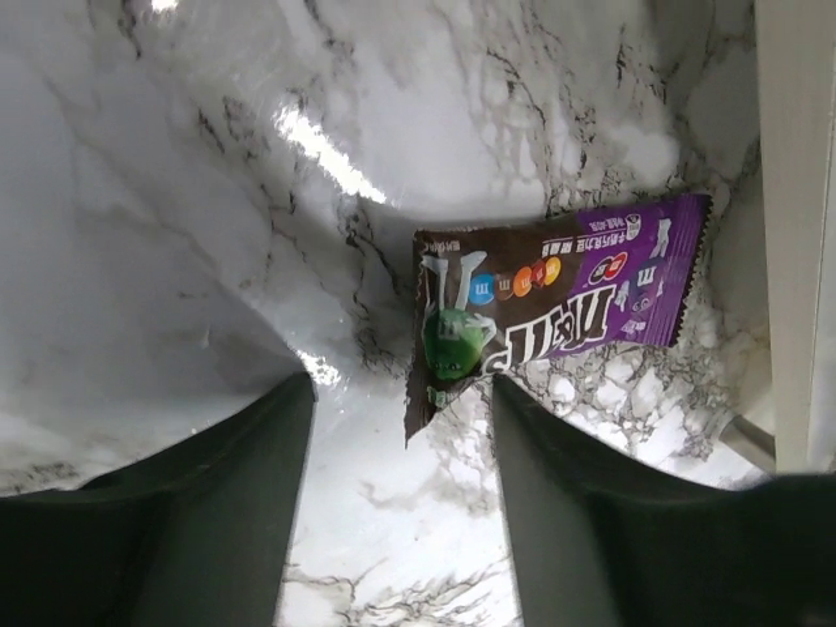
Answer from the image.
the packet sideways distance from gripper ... Right 0.06 metres.
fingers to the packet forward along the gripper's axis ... 0.04 metres.
